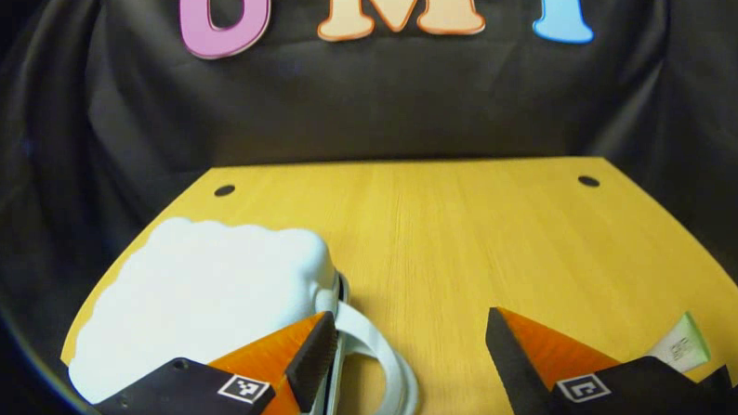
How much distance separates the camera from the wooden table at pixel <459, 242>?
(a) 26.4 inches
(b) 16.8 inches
(b) 16.8 inches

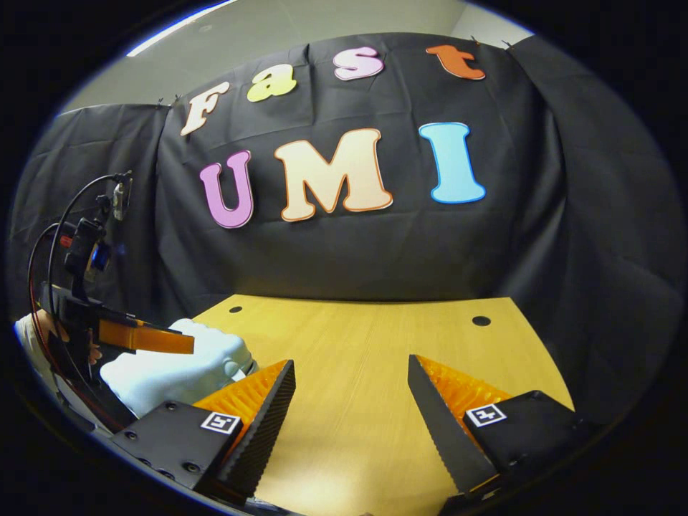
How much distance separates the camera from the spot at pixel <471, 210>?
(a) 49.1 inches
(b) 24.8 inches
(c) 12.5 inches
(b) 24.8 inches

